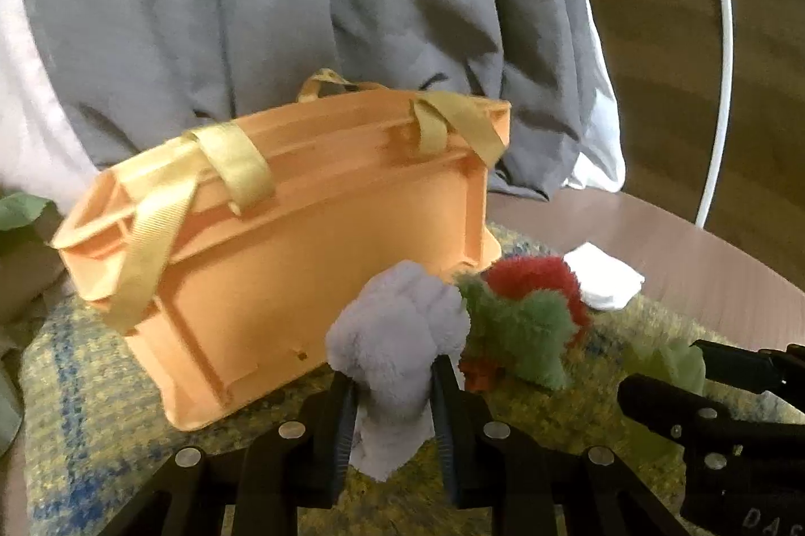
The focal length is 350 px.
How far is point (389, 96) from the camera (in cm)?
31.6
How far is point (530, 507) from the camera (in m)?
0.049
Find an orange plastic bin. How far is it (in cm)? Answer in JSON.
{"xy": [250, 291], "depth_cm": 17.3}
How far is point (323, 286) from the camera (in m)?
0.203
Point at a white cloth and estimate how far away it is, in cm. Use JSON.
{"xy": [408, 317], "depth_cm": 10.7}
